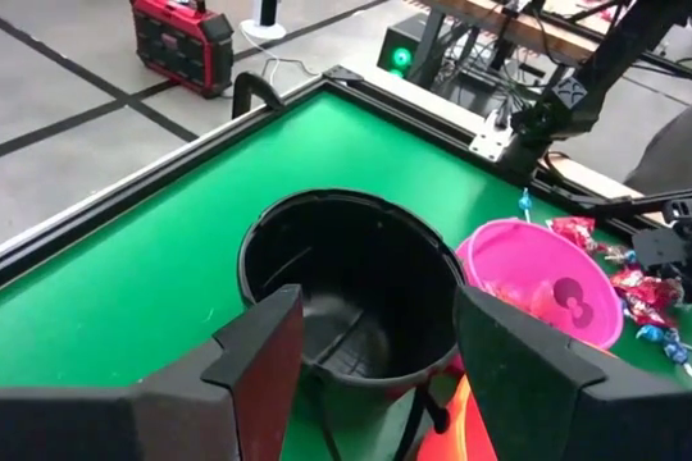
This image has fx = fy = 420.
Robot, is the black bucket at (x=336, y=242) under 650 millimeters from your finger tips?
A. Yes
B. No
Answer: A
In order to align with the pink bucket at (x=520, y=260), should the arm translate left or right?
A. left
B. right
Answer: B
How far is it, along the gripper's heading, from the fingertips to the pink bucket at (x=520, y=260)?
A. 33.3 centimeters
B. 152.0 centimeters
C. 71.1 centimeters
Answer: A
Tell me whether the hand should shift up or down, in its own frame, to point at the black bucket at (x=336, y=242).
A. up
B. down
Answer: B
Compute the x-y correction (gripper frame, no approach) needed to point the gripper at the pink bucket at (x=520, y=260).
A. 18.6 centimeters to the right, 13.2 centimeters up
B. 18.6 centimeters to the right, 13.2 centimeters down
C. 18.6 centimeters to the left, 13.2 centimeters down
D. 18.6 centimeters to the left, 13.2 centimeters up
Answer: B
